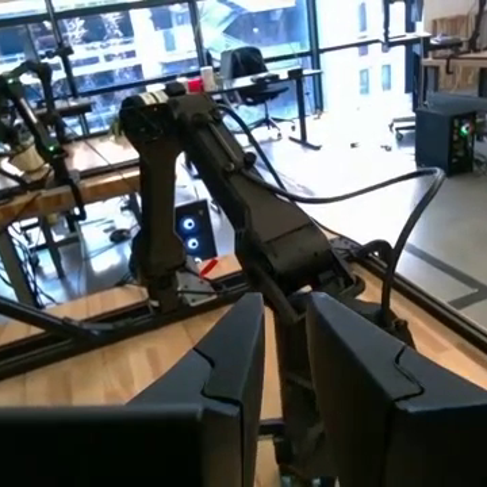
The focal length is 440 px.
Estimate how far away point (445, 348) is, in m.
0.61
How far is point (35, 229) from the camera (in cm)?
286.7
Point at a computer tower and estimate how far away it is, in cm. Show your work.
Pixel: (444, 126)
Opposite edges: (416, 141), (474, 142)
Size in the image = √((474 - 416)² + (142 - 141)²) = 58 px
Real size ≈ 43.1 cm
Depth = focal length · real size / size in the image = 440 · 43.1 / 58 = 327.0 cm
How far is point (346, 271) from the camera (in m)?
0.39
